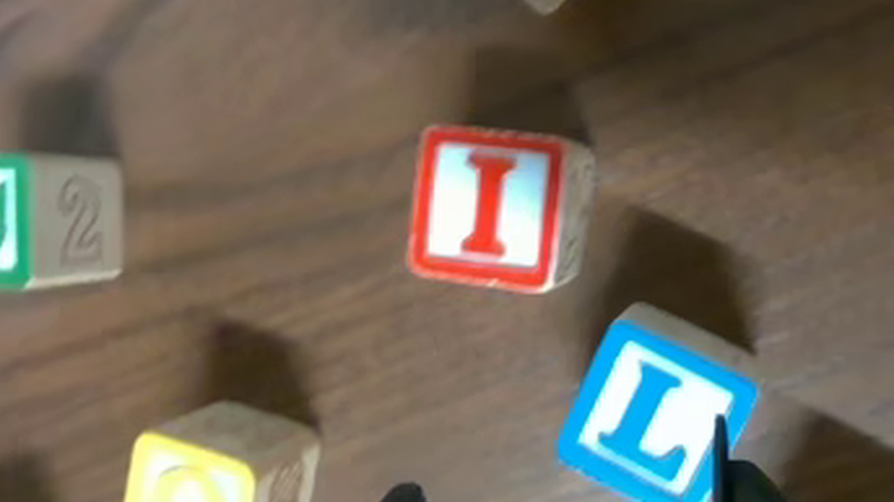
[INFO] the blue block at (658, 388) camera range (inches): 6.2
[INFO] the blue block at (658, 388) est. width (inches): 1.0
